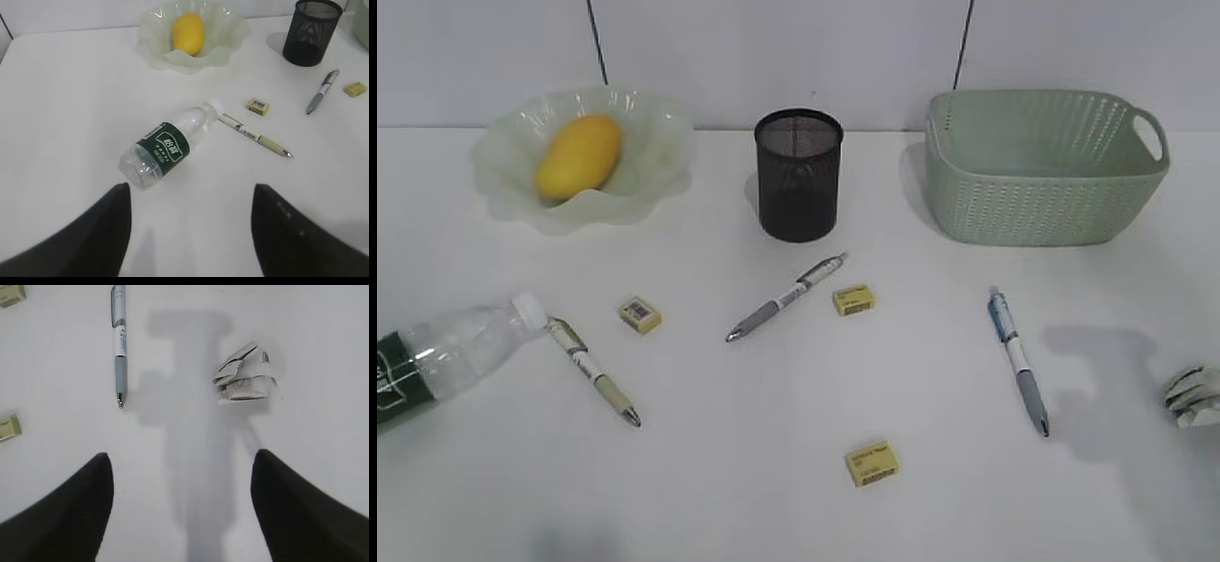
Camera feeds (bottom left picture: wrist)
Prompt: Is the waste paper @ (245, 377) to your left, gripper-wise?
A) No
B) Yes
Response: A)

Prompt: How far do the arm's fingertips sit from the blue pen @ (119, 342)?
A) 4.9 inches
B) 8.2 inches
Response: B)

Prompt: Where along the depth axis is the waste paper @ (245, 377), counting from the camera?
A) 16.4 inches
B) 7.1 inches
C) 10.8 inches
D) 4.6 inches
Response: C)

